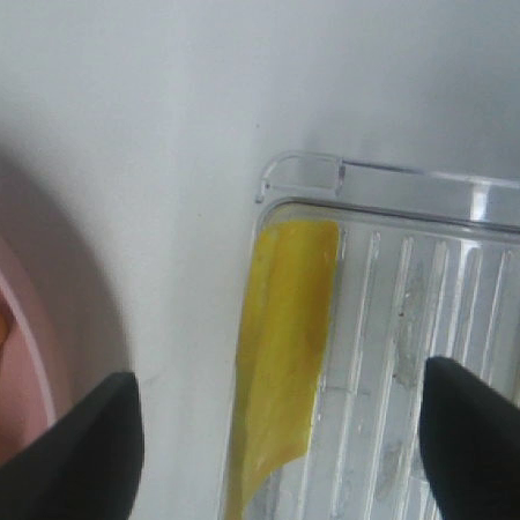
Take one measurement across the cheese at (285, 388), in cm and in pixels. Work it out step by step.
Physical size ≈ 2.8 cm
Endpoints: (235, 381), (315, 393)
Size in the image = √((315 − 235)² + (393 − 381)²) = 81 px
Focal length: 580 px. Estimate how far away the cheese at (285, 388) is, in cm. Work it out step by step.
Depth = focal length × physical size ÷ size in the image = 580 × 2.8 ÷ 81 = 20.0 cm
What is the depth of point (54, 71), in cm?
18.8
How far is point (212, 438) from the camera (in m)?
0.203
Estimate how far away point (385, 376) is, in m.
0.199
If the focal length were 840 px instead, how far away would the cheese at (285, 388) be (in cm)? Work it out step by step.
Depth = focal length × physical size ÷ size in the image = 840 × 2.8 ÷ 81 = 29.0 cm
